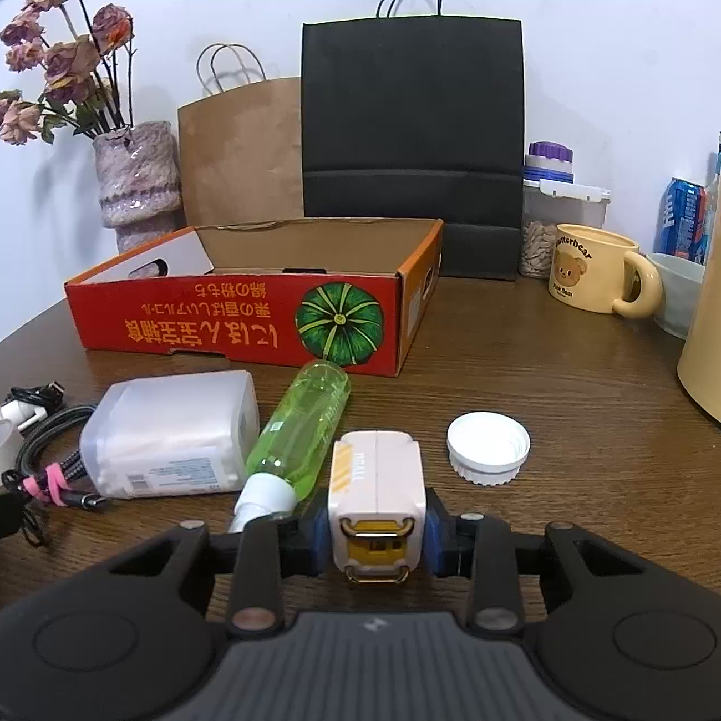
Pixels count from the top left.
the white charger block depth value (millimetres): 132
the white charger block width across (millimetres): 30
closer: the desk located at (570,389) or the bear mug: desk
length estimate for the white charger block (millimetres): 55
